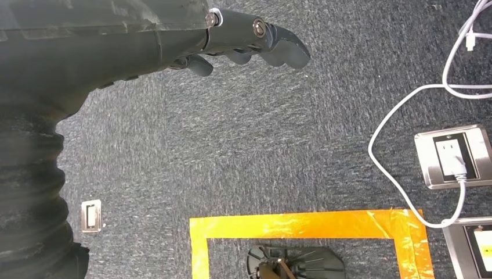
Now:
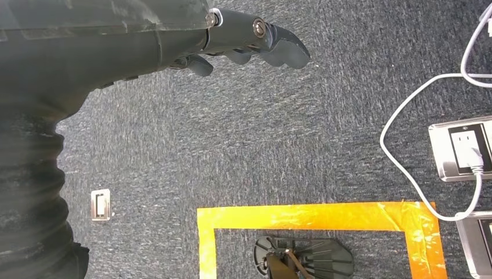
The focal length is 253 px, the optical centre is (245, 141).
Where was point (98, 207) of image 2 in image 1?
[89, 218]
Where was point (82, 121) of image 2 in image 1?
[73, 130]
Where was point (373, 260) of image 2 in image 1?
[364, 268]
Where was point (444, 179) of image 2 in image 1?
[430, 187]
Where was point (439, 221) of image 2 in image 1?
[426, 228]
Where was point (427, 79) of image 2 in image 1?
[412, 89]
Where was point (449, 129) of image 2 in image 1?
[434, 138]
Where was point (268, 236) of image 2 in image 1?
[261, 246]
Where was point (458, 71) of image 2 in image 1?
[441, 82]
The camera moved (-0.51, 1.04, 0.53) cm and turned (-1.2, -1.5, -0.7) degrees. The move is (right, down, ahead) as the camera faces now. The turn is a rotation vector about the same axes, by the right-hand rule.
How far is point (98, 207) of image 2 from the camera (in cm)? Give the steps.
Same point in image 1: (89, 218)
Lens distortion: small
With the camera's turn undone = (89, 218) rotated by (1.2, 1.5, 0.7) degrees = (98, 209)
Disparity in y = 209 - 207 = 2 px, too small to triangulate
Estimated depth ≈ 99.6 cm
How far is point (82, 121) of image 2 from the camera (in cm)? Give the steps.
Same point in image 1: (73, 130)
Lens distortion: small
With the camera's turn undone = (73, 130) rotated by (1.2, 1.5, 0.7) degrees = (82, 123)
Disparity in y = 123 - 121 = 2 px, too small to triangulate
Estimated depth ≈ 109.5 cm
